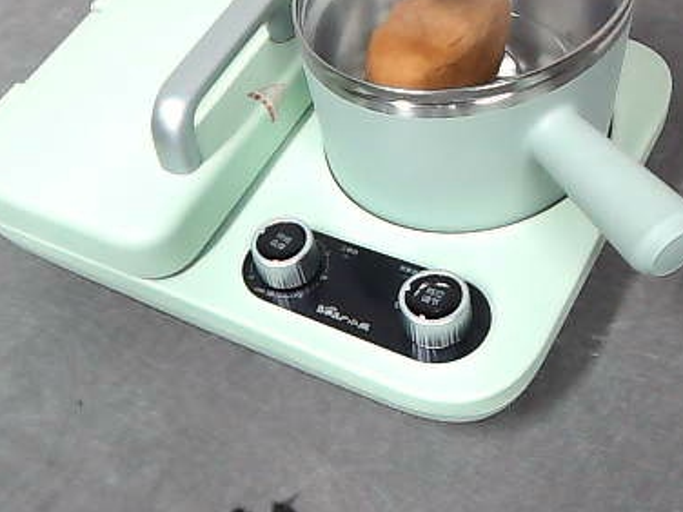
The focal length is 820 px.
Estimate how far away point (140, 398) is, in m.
0.475
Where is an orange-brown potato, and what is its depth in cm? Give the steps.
Position in the image: (444, 37)
Edges: (375, 31), (507, 31)
Apparent span = 507 - 375 = 132 px
True span ≈ 6.4 cm
Distance = focal length × true span / apparent span = 820 × 6.4 / 132 = 39.8 cm
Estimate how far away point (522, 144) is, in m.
0.369
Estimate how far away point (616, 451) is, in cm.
39.8
